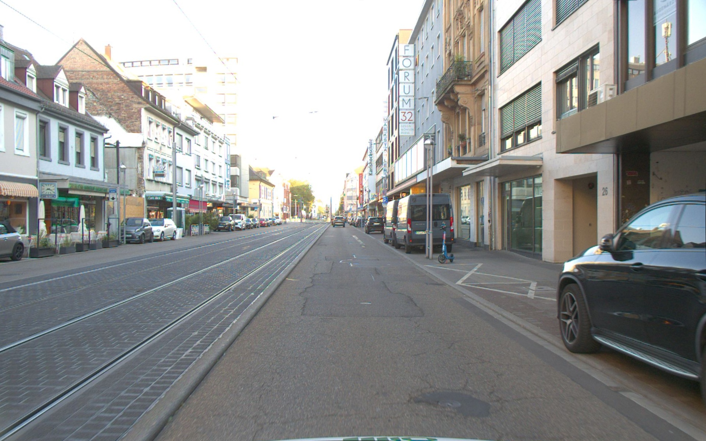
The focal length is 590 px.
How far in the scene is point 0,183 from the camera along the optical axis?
92.1ft

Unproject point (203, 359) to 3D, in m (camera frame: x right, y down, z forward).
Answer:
(-1.58, 1.39, 6.07)

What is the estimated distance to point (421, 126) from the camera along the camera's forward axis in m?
48.2

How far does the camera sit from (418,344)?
739 centimetres

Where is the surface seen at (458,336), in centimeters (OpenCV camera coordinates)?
(131, 149, 781)

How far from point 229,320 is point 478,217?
74.2ft

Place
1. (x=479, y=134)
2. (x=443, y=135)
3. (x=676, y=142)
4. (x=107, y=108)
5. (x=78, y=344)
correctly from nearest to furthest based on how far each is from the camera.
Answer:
(x=78, y=344)
(x=676, y=142)
(x=479, y=134)
(x=443, y=135)
(x=107, y=108)

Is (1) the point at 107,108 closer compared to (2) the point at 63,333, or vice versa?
(2) the point at 63,333

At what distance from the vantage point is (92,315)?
8750 millimetres

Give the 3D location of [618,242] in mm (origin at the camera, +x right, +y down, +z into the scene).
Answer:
(2642, 251, 6035)

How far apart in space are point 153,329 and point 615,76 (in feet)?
41.8

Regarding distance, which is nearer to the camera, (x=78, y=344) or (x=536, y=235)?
(x=78, y=344)

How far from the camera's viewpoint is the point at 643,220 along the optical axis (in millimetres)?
5706

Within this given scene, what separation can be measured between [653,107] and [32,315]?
10601 mm

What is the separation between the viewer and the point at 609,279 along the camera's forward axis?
19.6 feet

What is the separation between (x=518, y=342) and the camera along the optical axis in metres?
7.39

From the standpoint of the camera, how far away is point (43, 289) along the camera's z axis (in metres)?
12.1

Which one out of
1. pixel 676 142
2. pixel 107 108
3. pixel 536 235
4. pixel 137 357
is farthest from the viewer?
pixel 107 108

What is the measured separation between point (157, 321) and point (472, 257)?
15.8 m

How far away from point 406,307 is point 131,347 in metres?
5.06

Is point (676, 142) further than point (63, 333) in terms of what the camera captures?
Yes

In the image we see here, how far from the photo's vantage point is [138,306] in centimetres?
971

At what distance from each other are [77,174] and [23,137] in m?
6.09
